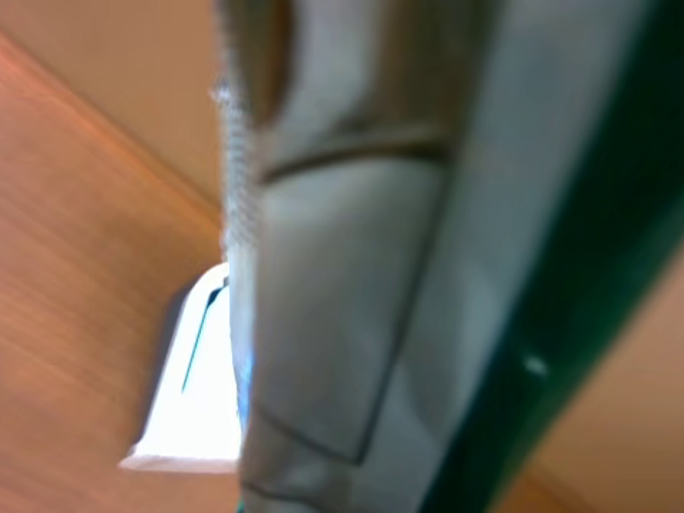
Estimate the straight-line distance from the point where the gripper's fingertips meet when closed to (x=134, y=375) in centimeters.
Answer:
26.6

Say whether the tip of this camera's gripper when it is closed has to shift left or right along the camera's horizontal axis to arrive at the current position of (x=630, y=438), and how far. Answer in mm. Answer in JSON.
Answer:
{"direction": "right", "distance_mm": 252}

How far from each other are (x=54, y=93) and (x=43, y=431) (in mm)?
234

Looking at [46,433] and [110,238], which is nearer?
[46,433]

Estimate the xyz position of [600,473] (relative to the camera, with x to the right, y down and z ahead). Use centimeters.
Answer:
(26.7, 22.4, 47.4)

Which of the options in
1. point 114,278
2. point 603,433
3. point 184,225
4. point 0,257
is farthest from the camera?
point 603,433

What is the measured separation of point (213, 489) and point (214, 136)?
247mm

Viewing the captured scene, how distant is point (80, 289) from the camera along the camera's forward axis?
12.18 inches

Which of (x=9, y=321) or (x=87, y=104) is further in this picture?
(x=87, y=104)

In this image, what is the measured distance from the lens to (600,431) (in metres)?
0.410

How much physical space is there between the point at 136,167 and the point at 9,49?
0.113 m

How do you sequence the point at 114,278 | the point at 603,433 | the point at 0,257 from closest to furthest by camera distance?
the point at 0,257 < the point at 114,278 < the point at 603,433

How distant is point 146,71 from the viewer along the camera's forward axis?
0.958 ft

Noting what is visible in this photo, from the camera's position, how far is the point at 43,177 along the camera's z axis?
315 millimetres

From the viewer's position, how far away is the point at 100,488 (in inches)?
11.15

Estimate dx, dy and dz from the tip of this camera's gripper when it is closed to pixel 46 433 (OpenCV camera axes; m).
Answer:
(-0.177, 0.072, 0.180)

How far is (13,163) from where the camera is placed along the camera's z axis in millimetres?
306

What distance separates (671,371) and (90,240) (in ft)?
1.358

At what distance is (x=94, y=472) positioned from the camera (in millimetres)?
284

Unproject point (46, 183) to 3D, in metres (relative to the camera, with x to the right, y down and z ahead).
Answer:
(-0.204, -0.051, 0.315)

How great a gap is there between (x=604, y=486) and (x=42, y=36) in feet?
2.133

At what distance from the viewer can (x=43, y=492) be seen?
26.6cm

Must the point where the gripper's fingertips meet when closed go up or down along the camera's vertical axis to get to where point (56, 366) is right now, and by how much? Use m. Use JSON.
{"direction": "down", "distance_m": 0.035}

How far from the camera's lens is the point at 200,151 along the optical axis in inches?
13.11

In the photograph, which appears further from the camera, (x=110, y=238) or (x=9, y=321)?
(x=110, y=238)

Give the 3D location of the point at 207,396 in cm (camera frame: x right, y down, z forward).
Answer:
(-8.0, 8.3, 27.3)

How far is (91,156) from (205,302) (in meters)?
0.161
